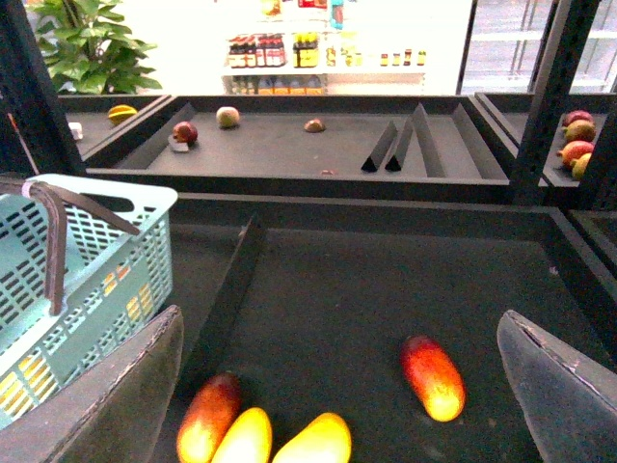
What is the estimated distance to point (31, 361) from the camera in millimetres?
366

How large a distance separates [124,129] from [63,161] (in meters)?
0.379

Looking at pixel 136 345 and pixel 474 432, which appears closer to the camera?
pixel 136 345

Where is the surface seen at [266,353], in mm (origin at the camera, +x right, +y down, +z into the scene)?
(-64, 178, 583)

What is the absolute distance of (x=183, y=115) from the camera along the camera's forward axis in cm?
151.0

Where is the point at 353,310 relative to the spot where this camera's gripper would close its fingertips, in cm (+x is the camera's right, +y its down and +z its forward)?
(6.8, 10.3, 55.6)

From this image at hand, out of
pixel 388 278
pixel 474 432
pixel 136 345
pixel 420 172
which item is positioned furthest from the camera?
pixel 420 172

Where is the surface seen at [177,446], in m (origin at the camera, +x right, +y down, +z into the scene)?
(-0.151, 0.242, 0.440)

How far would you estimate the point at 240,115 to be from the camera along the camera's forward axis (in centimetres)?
157.6

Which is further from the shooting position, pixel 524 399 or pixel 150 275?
pixel 150 275

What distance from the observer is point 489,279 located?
714mm

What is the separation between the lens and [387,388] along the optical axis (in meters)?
0.525

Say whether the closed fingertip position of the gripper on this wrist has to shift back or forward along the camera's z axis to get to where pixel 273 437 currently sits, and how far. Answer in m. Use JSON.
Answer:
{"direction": "forward", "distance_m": 0.374}

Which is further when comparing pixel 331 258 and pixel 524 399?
pixel 331 258

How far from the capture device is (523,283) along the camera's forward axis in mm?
701

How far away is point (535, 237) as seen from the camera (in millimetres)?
800

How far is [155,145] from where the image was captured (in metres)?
1.281

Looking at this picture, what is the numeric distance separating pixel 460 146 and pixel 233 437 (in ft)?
3.617

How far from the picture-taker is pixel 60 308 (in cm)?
37.3

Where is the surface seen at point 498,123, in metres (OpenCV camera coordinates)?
(0.594, -0.352, 1.193)

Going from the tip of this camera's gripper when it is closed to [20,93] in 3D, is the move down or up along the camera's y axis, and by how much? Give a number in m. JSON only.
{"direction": "up", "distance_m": 0.321}

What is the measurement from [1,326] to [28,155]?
43.2cm

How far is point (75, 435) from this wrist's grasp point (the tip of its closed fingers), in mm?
61

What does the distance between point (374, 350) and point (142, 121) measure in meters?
1.162

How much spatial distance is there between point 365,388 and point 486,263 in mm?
383

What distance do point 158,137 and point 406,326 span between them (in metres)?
1.090

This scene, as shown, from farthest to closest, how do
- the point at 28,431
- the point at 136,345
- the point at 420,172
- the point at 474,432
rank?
1. the point at 420,172
2. the point at 474,432
3. the point at 136,345
4. the point at 28,431
